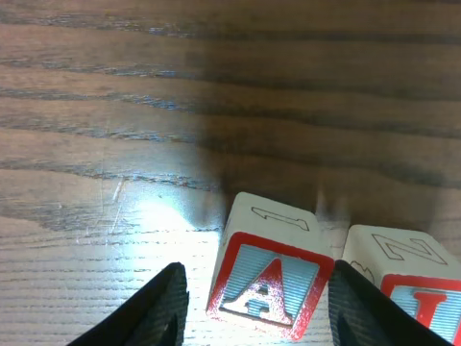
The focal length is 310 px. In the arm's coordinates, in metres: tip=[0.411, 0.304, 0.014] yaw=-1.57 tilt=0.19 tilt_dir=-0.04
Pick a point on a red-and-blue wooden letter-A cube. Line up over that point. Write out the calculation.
Red-and-blue wooden letter-A cube: at (261, 287)
Spot straight below the gripper: (252, 285)
Gap right in the image ≈ 0.002 m
Gap up in the image ≈ 0.004 m
Image right, in the arm's axes = (cos(yaw), sin(yaw)) = (cos(-1.57), sin(-1.57)) = (0.001, -1.000)
Image up, in the arm's axes = (-sin(yaw), cos(yaw)) = (1.000, 0.001)
Move = gap right × image right + gap up × image up = 0.002 × (0.001, -1.000) + 0.004 × (1.000, 0.001) = (0.004, -0.002) m
New position = tip + move = (0.411, 0.304) + (0.004, -0.002) = (0.415, 0.302) m
Length of the move = √(0.004² + (-0.002)²) = 0.004 m
Lined up before the move (within 0.02 m)? 0.004 < 0.02, so yes
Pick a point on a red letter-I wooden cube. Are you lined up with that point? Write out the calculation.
Red letter-I wooden cube: at (425, 298)
Spot straight below the gripper: (252, 285)
Gap right in the image ≈ 0.048 m
Gap up in the image ≈ 0.001 m
Image right, in the arm's axes = (cos(yaw), sin(yaw)) = (cos(-1.57), sin(-1.57)) = (0.001, -1.000)
Image up, in the arm's axes = (-sin(yaw), cos(yaw)) = (1.000, 0.001)
Move = gap right × image right + gap up × image up = 0.048 × (0.001, -1.000) + 0.001 × (1.000, 0.001) = (0.001, -0.048) m
New position = tip + move = (0.411, 0.304) + (0.001, -0.048) = (0.412, 0.256) m
Length of the move = √(0.001² + (-0.048)²) = 0.048 m
Lined up (within 0.02 m)? 0.048 ≥ 0.02, so no
